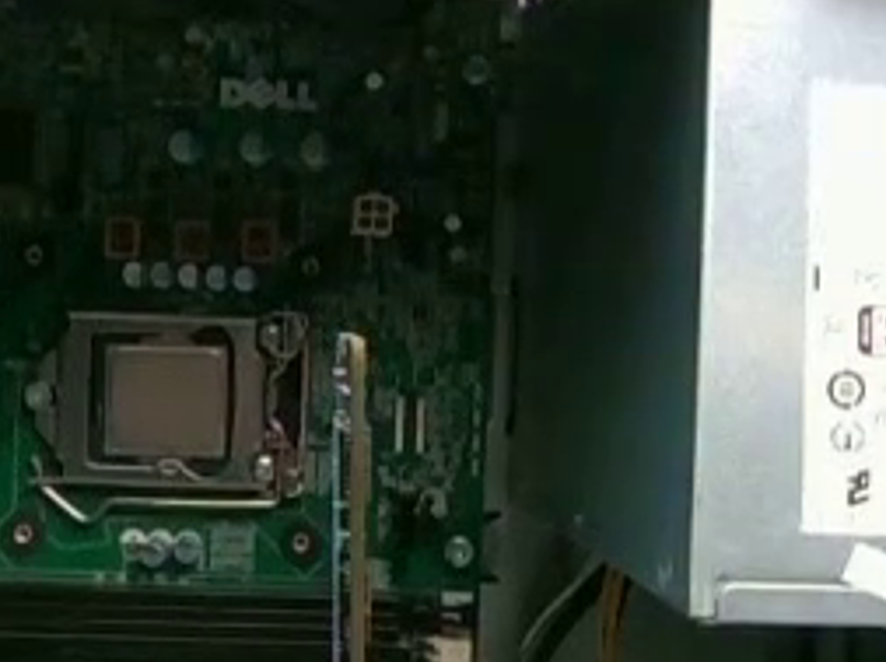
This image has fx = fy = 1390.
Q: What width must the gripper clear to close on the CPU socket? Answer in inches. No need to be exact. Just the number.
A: 2
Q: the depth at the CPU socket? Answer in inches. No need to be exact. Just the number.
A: 15
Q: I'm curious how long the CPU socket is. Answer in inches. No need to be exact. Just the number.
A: 3
